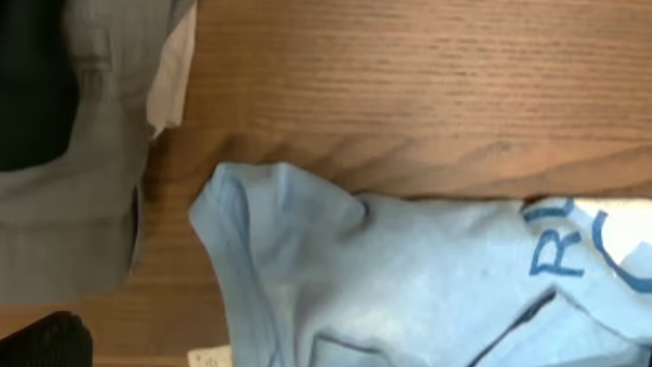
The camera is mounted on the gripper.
The depth of the surface at <109, 44> is 225 millimetres.
distance from the surface at <584, 313> to the surface at <243, 141> is roughly 207 millimetres
The surface at <600, 46> has a depth from the camera of 299 millimetres.
Between the surface at <13, 158> and the surface at <439, 91>, the one closer to the camera is the surface at <13, 158>.
